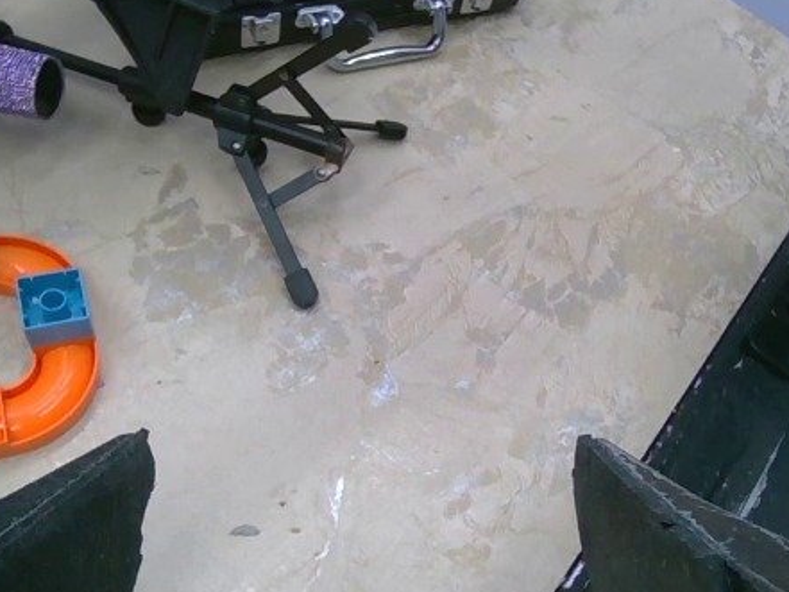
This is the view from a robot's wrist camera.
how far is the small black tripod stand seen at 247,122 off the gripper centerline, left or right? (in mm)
84 to the left
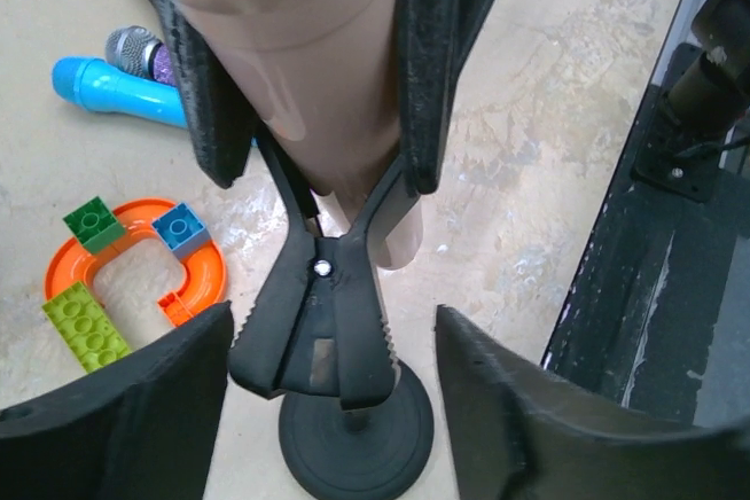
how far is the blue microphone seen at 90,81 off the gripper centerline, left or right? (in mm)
232 to the left
